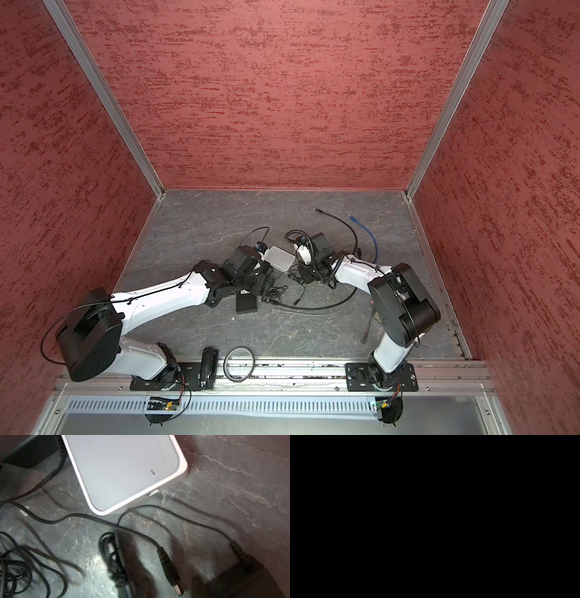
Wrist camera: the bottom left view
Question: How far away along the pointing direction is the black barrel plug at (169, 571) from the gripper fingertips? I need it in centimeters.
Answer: 1.9 cm

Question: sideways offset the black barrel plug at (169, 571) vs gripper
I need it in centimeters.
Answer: 0.2 cm to the right

